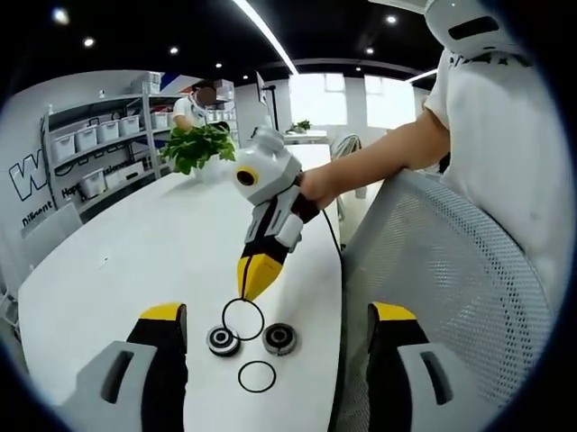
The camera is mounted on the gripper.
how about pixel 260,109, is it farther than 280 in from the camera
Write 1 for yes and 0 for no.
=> 0
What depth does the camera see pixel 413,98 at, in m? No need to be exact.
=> 3.76 m.
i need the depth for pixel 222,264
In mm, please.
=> 349 mm.
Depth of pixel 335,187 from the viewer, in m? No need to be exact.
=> 0.27 m.
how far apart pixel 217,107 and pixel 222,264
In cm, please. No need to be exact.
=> 448 cm.
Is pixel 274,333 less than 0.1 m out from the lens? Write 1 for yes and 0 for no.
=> 0
